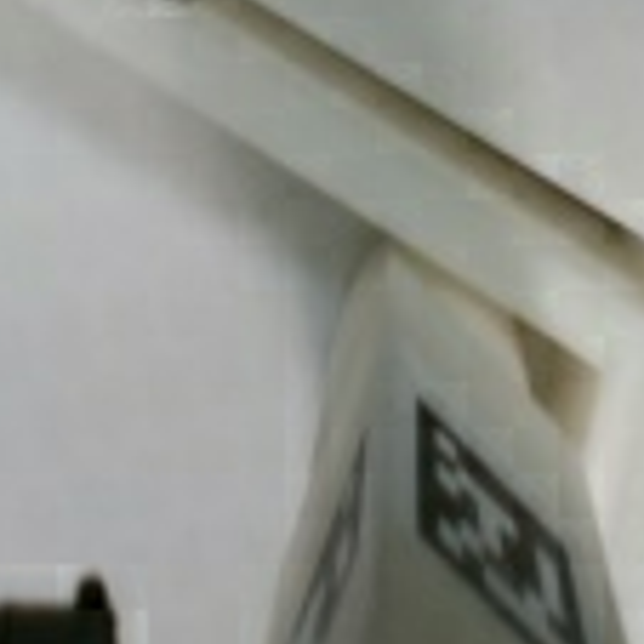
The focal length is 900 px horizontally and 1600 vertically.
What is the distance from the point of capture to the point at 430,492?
0.090 m

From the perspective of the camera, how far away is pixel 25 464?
159 mm

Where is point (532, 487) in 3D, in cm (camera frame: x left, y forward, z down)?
(-2.5, 10.6, 1.1)

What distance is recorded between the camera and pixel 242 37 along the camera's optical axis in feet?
0.388

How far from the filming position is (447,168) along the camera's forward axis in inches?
4.67

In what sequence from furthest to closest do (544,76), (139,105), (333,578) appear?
(139,105) → (544,76) → (333,578)

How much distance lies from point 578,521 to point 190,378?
0.230 ft

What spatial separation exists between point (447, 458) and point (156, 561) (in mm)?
76

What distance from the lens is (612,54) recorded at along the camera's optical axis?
114 mm

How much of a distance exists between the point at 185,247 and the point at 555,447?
64 mm

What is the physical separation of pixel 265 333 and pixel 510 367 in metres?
0.043

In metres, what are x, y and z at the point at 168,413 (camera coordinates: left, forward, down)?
(0.025, 0.155, 0.008)

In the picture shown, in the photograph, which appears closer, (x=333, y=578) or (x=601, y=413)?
(x=333, y=578)

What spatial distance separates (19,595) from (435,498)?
0.317 feet

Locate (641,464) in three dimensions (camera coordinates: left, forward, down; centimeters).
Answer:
(-4.4, 12.3, 1.1)

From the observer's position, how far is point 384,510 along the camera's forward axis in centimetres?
8.3

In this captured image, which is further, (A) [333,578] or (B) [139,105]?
(B) [139,105]

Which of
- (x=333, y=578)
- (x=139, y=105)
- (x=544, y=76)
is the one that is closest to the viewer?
(x=333, y=578)

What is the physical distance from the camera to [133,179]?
0.488 ft

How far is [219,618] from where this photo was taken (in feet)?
0.525

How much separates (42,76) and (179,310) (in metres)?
0.030

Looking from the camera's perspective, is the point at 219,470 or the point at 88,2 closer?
the point at 88,2

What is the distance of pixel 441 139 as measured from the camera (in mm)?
120
